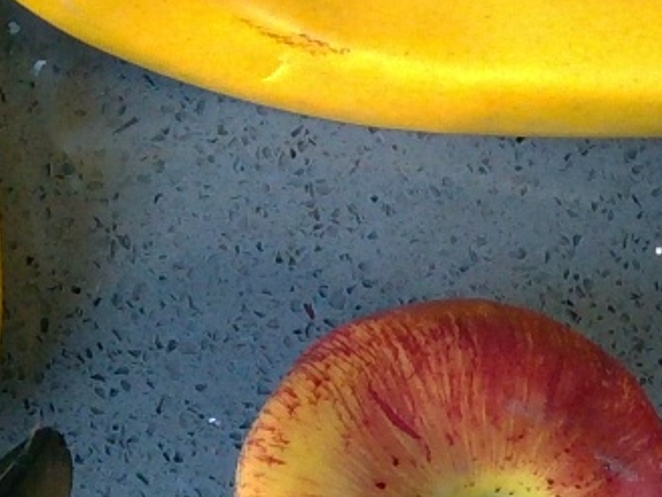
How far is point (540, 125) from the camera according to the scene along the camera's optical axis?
17.9 centimetres

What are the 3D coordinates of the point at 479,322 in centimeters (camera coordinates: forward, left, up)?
(12.1, -2.2, -1.1)

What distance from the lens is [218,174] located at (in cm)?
18.6

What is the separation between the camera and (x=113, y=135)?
18.4 centimetres

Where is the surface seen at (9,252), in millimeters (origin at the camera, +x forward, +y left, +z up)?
(175, 71, -1)

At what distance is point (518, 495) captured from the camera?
0.118 metres

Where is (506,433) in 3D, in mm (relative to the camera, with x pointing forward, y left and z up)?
(114, -25, -26)

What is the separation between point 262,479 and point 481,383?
3.6 cm

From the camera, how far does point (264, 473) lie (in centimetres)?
12.0

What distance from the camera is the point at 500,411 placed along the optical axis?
0.114 metres

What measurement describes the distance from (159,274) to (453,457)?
0.089 metres

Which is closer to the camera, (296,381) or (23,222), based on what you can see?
(296,381)

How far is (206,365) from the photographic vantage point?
0.573 feet

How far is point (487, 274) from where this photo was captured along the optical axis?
190 mm

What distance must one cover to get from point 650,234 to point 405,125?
0.226 feet

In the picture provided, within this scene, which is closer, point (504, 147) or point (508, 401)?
point (508, 401)

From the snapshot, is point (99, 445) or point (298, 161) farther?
point (298, 161)

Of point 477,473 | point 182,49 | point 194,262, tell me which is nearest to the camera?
point 477,473

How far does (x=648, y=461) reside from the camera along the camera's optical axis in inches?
4.63

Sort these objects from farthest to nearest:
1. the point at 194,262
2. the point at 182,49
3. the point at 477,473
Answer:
1. the point at 194,262
2. the point at 182,49
3. the point at 477,473

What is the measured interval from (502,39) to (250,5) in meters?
0.052

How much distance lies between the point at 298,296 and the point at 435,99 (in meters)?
0.052

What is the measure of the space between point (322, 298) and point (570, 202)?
6.6 cm
